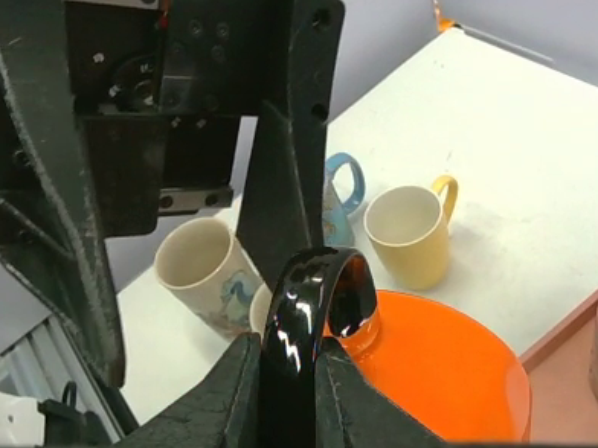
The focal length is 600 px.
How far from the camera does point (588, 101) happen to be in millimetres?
759

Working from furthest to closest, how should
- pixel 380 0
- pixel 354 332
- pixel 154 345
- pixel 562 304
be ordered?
pixel 380 0
pixel 154 345
pixel 562 304
pixel 354 332

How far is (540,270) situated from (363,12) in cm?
47.4

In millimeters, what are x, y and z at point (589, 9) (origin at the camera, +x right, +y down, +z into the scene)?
(346, -254, 732)

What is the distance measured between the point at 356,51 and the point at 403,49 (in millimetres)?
95

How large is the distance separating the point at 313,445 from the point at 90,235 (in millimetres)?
91

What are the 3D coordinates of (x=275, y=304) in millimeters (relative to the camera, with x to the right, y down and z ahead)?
(-5, 18, 134)

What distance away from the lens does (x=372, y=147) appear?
840mm

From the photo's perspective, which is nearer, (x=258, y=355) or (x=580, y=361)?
(x=258, y=355)

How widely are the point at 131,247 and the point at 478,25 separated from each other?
609 millimetres

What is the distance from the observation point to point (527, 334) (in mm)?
594

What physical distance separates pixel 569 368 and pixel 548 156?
0.937ft

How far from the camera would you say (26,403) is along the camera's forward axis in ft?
1.77

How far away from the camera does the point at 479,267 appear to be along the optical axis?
662mm

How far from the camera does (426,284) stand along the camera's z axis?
655 millimetres

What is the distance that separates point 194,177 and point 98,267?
0.284 feet

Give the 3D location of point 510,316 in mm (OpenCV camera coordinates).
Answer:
(218, 95, 612)

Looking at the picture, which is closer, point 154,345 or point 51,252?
point 51,252

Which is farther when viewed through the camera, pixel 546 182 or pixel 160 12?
pixel 546 182

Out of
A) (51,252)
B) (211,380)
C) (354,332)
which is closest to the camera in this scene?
(211,380)

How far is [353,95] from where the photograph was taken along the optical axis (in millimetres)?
967

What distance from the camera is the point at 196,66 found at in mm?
217

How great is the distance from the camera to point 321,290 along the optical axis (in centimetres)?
13.4
